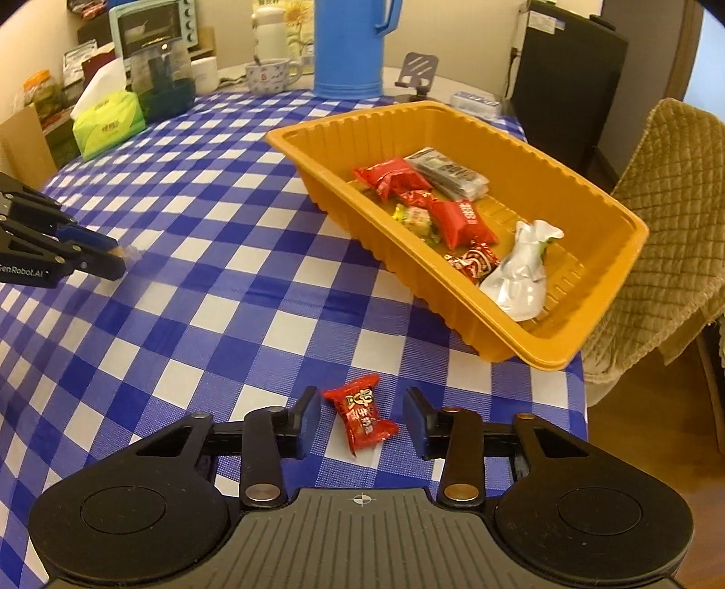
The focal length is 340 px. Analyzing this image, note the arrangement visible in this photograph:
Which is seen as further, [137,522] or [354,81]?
[354,81]

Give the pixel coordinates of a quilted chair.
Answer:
(666,236)

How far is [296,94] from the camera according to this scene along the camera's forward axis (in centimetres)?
53.0

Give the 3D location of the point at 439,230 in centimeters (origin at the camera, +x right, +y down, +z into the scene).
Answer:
(6.0, -6.4, 25.3)

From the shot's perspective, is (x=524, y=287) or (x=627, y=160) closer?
(x=524, y=287)

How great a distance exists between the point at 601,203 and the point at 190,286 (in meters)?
0.347

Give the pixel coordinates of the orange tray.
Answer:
(567, 313)

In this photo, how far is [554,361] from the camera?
0.419 feet

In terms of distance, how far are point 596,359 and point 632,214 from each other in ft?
1.593

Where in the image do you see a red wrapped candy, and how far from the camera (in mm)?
[361, 412], 161 mm

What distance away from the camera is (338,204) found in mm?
244

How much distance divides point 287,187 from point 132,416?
248mm

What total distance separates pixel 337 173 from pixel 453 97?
35.5 cm

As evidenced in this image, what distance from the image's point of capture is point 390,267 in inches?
9.33

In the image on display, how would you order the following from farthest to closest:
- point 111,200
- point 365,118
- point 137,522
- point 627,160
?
point 627,160, point 111,200, point 365,118, point 137,522

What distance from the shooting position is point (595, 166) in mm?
2250

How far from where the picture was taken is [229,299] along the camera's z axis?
22.4 cm

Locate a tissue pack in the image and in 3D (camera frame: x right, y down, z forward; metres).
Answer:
(107, 123), at (-0.443, -0.331, 0.391)

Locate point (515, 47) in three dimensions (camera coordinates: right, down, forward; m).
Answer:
(0.439, -0.759, 0.665)

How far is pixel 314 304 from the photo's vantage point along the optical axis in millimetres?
224

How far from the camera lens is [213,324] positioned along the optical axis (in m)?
0.211
